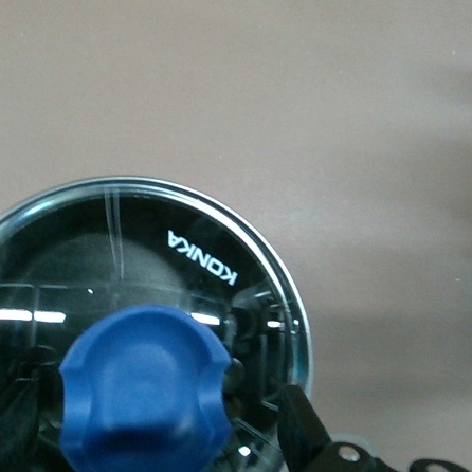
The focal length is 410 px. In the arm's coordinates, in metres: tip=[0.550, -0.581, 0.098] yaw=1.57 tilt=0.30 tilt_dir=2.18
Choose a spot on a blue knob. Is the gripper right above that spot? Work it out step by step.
Blue knob: at (146, 400)
Going straight down, the gripper lands at: (158, 407)
Offset right in the image ≈ -0.009 m
Offset up in the image ≈ 0.012 m
Image right, in the arm's axes = (cos(yaw), sin(yaw)) = (cos(1.57), sin(1.57)) = (0.001, 1.000)
Image up, in the arm's axes = (-sin(yaw), cos(yaw)) = (-1.000, 0.001)
Move = offset right × image right + offset up × image up = -0.009 × (0.001, 1.000) + 0.012 × (-1.000, 0.001) = (-0.012, -0.009) m
Target = tip + move = (0.550, -0.581) + (-0.012, -0.009) = (0.538, -0.590) m
Length of the move = √((-0.012)² + (-0.009)²) = 0.015 m
Lined up (within 0.02 m)? 0.015 < 0.02, so yes
